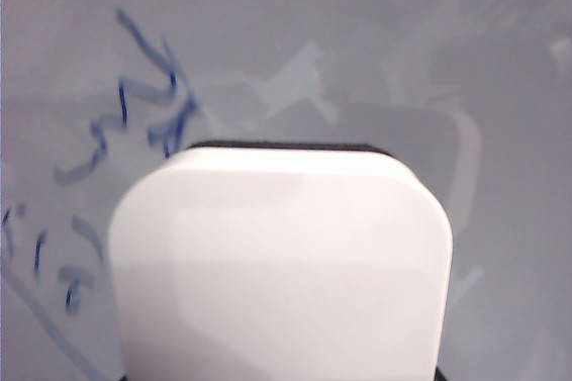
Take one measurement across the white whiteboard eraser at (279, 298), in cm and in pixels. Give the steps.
Actual size ≈ 6.0 cm
Endpoints: (117, 298), (445, 298)
Apparent size = 445 - 117 = 328 px
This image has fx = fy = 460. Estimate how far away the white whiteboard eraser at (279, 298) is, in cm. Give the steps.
Distance = focal length * actual size / apparent size = 460 * 6.0 / 328 = 8.4 cm
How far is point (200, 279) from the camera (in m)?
0.083
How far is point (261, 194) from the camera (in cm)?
8.0
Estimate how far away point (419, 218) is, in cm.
8.2
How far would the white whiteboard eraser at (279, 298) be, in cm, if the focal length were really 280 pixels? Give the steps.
Distance = focal length * actual size / apparent size = 280 * 6.0 / 328 = 5.1 cm
